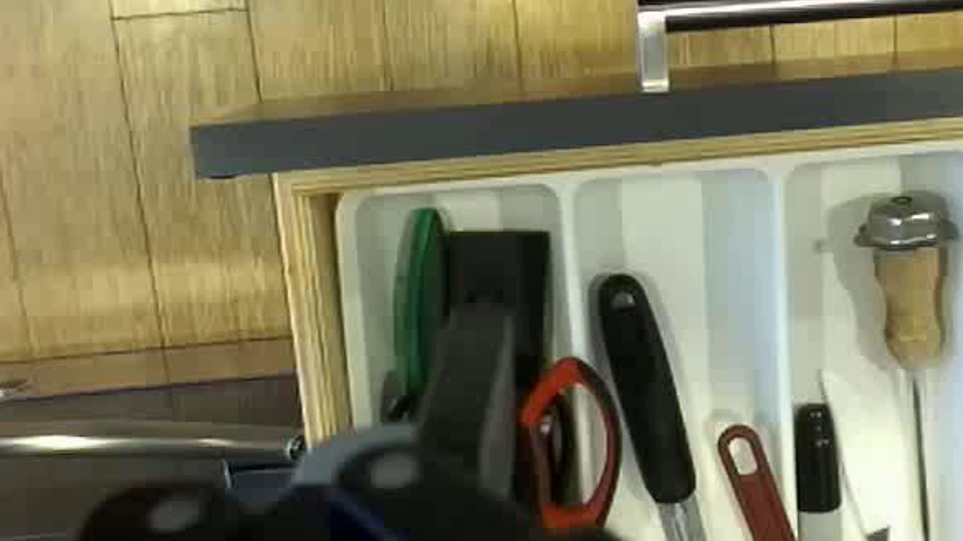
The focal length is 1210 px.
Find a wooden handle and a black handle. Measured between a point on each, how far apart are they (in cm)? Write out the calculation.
Wooden handle: pixel (907, 270), depth ≈ 55.1 cm
Black handle: pixel (636, 353), depth ≈ 56.8 cm
Gap in the image plane ≈ 12.9 cm
Depth gap = 56.8 − 55.1 = 1.7 cm
Straight-line distance = √(gap in the image plane² + depth gap²) = √(12.9² + 1.7²) = 13.0 cm
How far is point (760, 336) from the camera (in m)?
0.584
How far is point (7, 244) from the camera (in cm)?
132.6
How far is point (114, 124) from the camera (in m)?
1.322
